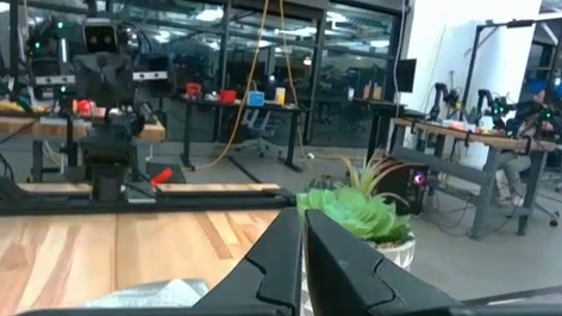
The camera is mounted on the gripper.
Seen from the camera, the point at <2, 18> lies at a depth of 307.0 centimetres.
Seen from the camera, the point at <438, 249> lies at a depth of 292.6 centimetres.
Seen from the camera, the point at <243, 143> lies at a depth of 443.3 centimetres.
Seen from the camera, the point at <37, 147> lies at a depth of 267.0 centimetres.
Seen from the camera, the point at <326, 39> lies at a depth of 472.1 centimetres.
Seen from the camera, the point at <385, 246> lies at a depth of 38.3 centimetres.
